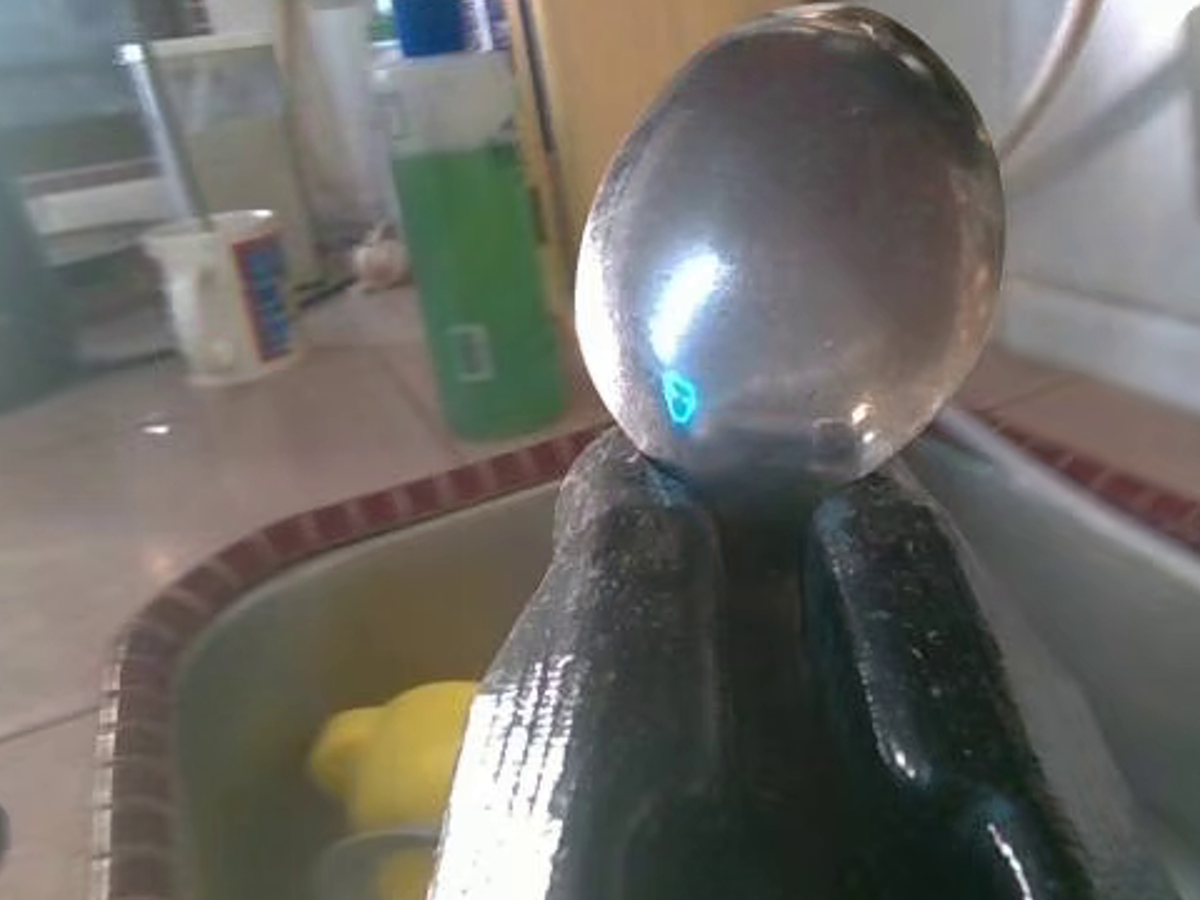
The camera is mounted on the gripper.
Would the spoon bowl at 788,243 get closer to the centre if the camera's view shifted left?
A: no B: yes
A
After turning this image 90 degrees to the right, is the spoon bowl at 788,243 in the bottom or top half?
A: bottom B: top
A
